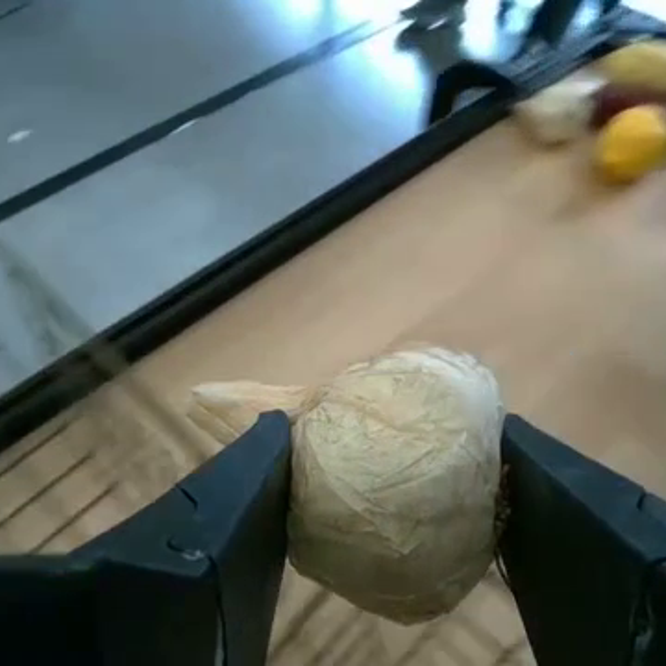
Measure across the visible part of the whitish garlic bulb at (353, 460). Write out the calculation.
Actual span ≈ 3.9 cm
Endpoints: (339, 373), (380, 614)
Span in pixels = sqrt((380 - 339)^2 + (614 - 373)^2) = 244 px
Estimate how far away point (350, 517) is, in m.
0.087
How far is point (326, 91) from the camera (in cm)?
206.3
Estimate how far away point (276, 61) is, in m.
2.160
